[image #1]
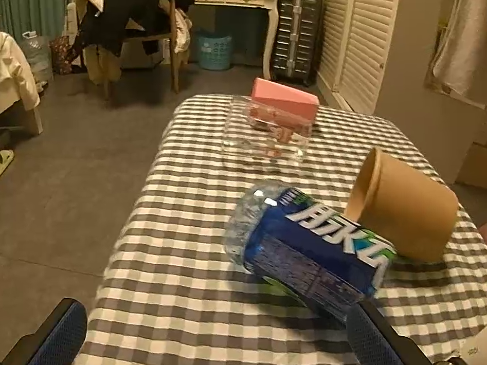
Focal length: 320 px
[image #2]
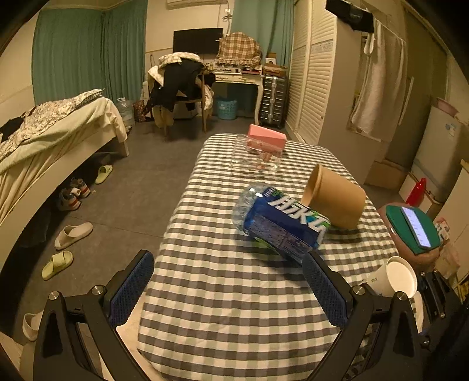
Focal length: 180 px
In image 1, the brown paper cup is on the right.
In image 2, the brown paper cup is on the right.
